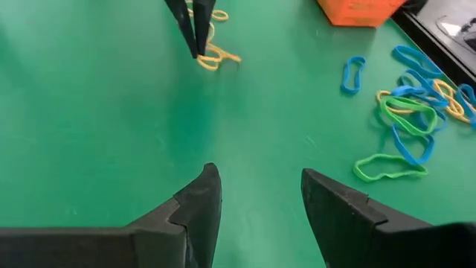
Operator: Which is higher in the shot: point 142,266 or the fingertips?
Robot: the fingertips
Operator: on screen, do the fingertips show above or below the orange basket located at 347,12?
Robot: below
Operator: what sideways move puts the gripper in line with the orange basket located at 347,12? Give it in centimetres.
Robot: right by 15 centimetres
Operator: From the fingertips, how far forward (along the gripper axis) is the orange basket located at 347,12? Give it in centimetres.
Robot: 31 centimetres
